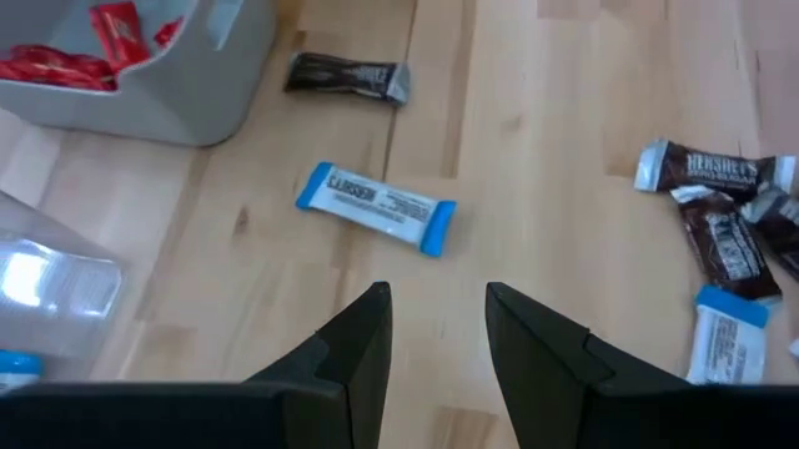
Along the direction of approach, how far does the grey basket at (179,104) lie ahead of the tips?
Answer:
13.9 cm
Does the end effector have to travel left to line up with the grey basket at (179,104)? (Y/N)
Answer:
Y
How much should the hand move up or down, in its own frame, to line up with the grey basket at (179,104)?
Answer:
4.4 cm up
